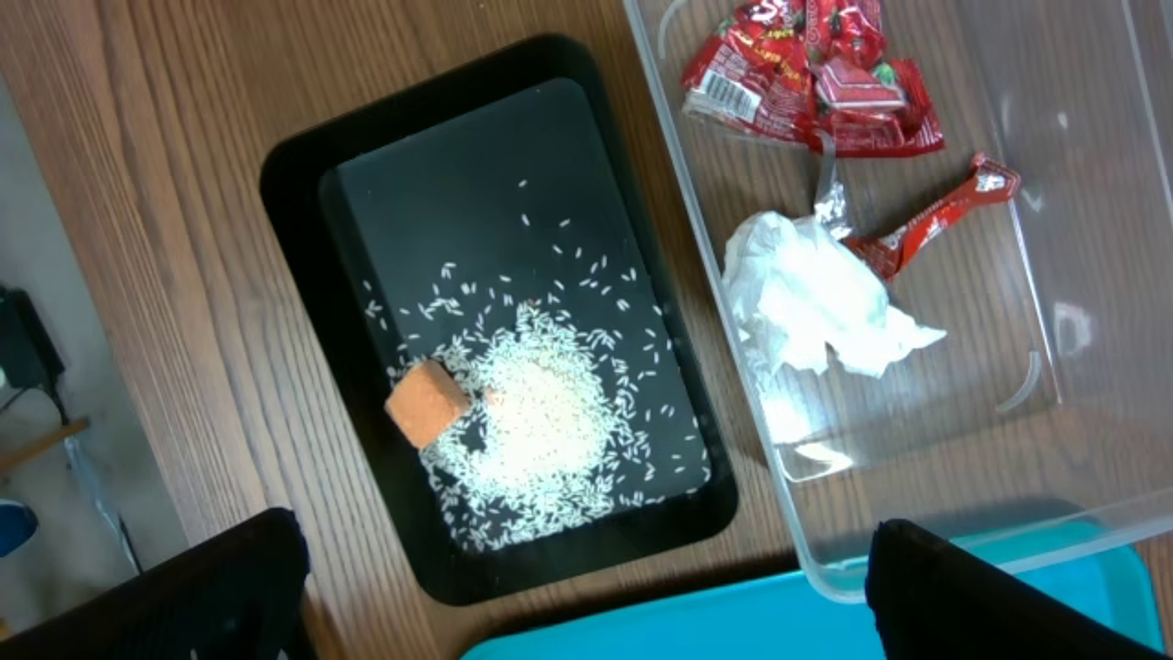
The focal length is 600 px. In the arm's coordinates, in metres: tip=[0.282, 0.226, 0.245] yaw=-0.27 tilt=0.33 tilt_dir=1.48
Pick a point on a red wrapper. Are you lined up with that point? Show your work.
Red wrapper: pixel (783, 37)
Going straight down, the gripper lands at: (613, 335)
Offset right in the picture ≈ 0.083 m
Offset up in the picture ≈ 0.154 m
Picture right, in the arm's axes = (cos(yaw), sin(yaw)) = (cos(-0.27), sin(-0.27)) = (0.964, -0.267)
Picture up, in the arm's axes = (-sin(yaw), cos(yaw)) = (0.267, 0.964)
Move = offset right × picture right + offset up × picture up = 0.083 × (0.964, -0.267) + 0.154 × (0.267, 0.964) = (0.121, 0.126) m
New position = tip + move = (0.282, 0.226) + (0.121, 0.126) = (0.403, 0.352) m
Length of the move = √(0.121² + 0.126²) = 0.175 m
Lined up (within 0.02 m)? 0.175 ≥ 0.02, so no
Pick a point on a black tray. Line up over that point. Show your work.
Black tray: pixel (343, 184)
Going straight down, the gripper lands at: (613, 335)
Offset right in the picture ≈ -0.155 m
Offset up in the picture ≈ 0.085 m
Picture right, in the arm's axes = (cos(yaw), sin(yaw)) = (cos(-0.27), sin(-0.27)) = (0.964, -0.267)
Picture up, in the arm's axes = (-sin(yaw), cos(yaw)) = (0.267, 0.964)
Move = offset right × picture right + offset up × picture up = -0.155 × (0.964, -0.267) + 0.085 × (0.267, 0.964) = (-0.127, 0.123) m
New position = tip + move = (0.282, 0.226) + (-0.127, 0.123) = (0.155, 0.349) m
Length of the move = √((-0.127)² + 0.123²) = 0.177 m
Lined up to begin with (within 0.02 m)? 0.177 ≥ 0.02, so no
